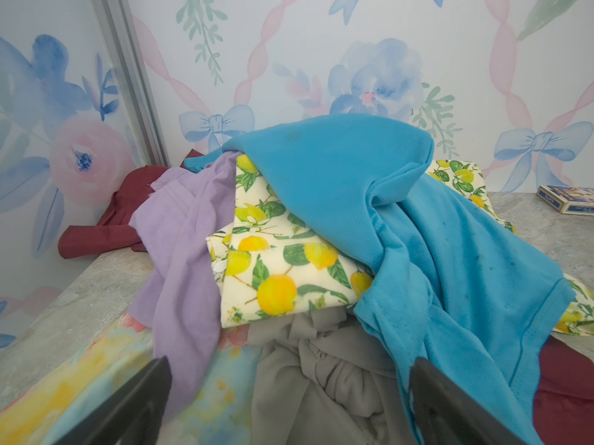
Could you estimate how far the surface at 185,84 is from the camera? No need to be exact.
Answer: Approximately 0.43m.
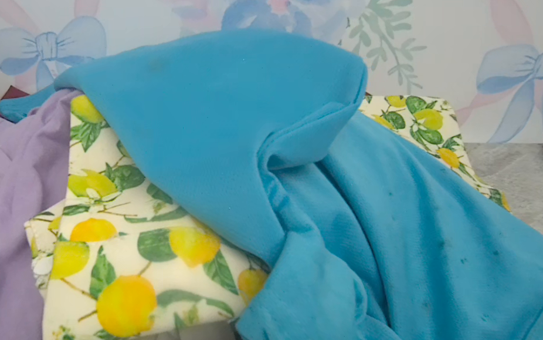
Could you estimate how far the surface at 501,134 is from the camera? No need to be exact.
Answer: Approximately 0.57m.
